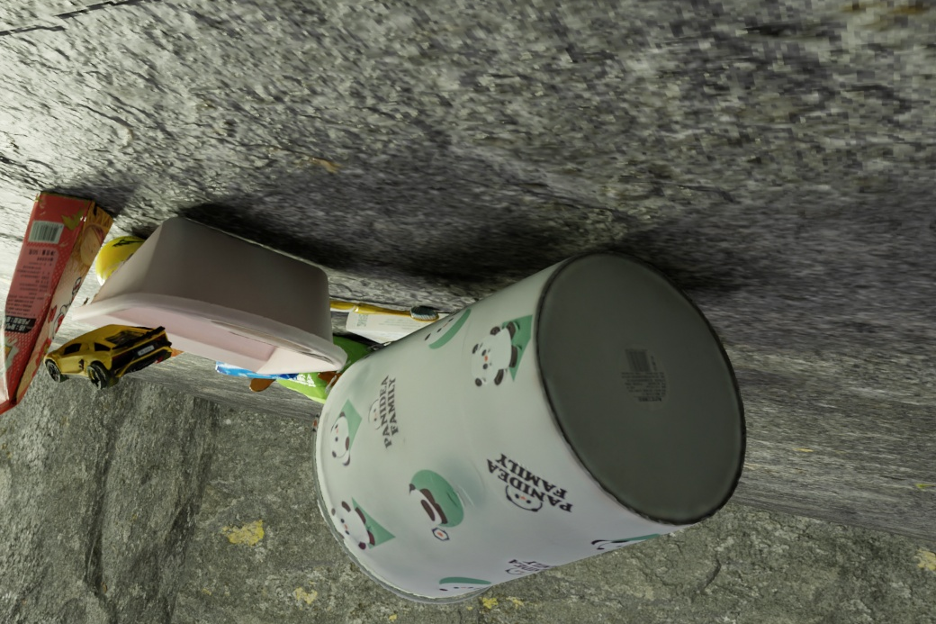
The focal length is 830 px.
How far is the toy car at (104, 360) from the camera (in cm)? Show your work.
Edge pixels: (55, 381), (163, 328)
Actual size ~ 10.8 cm
Apparent size = sqrt((163 - 55)**2 + (381 - 328)**2) = 120 px
Depth = focal length * actual size / apparent size = 830 * 10.8 / 120 = 74.7 cm
